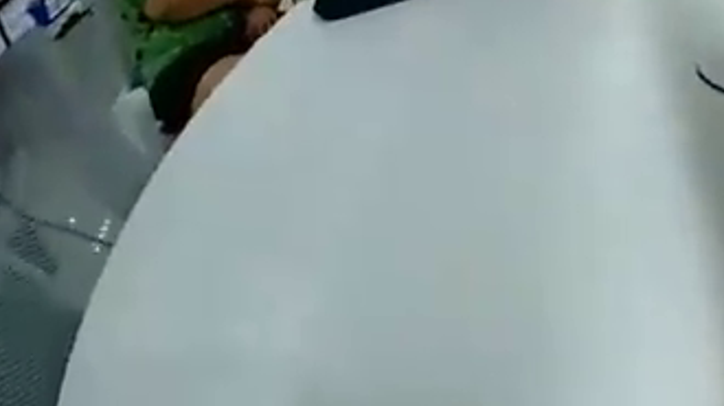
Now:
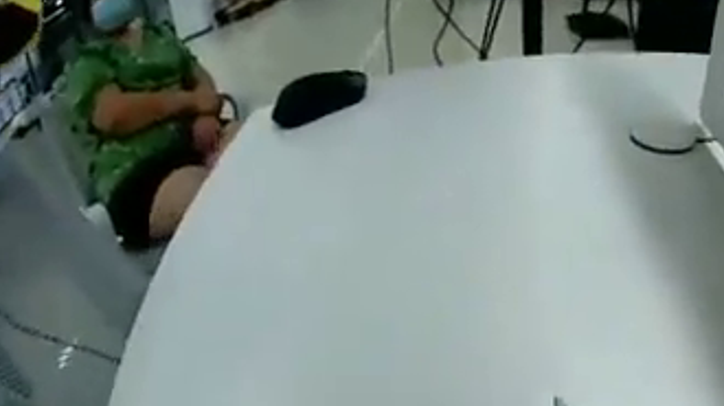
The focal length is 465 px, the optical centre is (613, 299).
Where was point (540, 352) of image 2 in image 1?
[557, 292]
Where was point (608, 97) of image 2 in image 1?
[682, 30]
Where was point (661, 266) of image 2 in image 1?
[711, 217]
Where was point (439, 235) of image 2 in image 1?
[470, 146]
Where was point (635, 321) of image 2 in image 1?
[671, 274]
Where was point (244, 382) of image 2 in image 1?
[235, 282]
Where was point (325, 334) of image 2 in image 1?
[327, 239]
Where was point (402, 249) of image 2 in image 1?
[427, 155]
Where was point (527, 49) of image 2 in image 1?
out of view
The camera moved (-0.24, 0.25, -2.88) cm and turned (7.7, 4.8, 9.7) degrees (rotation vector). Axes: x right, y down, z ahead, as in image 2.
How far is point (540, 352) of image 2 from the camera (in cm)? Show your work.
Match in image 1: (557, 292)
Lens distortion: small
Without the rotation = (557, 292) rotated by (-7.7, -4.8, -9.7) degrees = (521, 368)
Shift in x = 521 - 540 = -19 px
Pixels from centre = 521 - 613 = -92 px
Depth = (focal length × move right - pixels from centre × move ahead) / shift = (465 × (-0.24) - (-92) × (-2.88)) / (-19) = (-111.6 - 264.96) / (-19) = -376.56 / (-19) = 19.8 cm
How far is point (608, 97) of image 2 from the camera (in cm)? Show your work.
Match in image 1: (682, 30)
Lens distortion: too large to triangulate
Depth by eye ≈ 38.0 cm
